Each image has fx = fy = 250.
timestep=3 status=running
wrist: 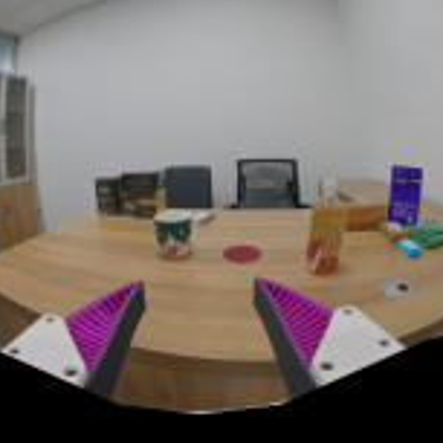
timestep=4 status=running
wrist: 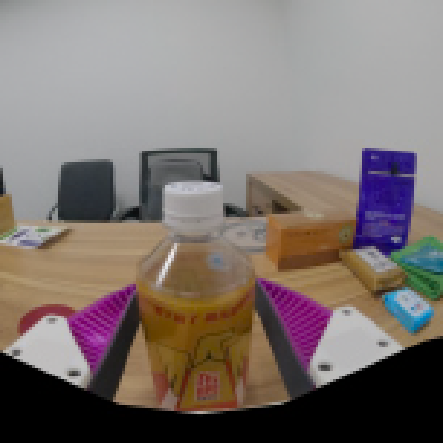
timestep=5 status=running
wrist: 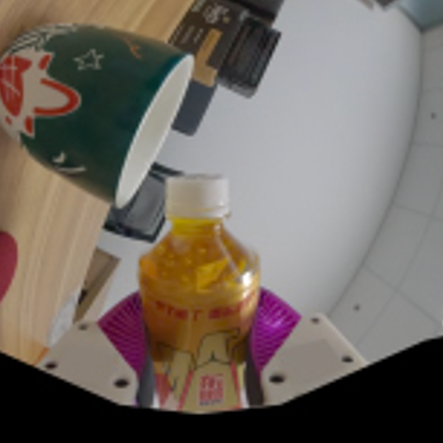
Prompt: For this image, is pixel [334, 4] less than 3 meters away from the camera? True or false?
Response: true

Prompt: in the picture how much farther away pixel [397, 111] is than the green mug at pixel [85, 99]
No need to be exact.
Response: 1.6 meters

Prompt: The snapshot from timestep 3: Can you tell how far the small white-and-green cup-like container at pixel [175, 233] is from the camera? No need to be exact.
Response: 0.6 meters

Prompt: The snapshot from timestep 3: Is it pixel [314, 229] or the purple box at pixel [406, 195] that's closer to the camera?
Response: pixel [314, 229]

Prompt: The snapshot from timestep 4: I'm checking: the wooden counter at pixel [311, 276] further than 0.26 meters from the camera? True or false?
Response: true

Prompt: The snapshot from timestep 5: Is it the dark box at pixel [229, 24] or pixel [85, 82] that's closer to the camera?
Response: pixel [85, 82]

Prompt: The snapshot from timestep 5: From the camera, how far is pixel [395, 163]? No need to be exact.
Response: 1.8 meters

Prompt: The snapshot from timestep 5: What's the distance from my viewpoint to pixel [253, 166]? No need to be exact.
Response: 1.7 meters

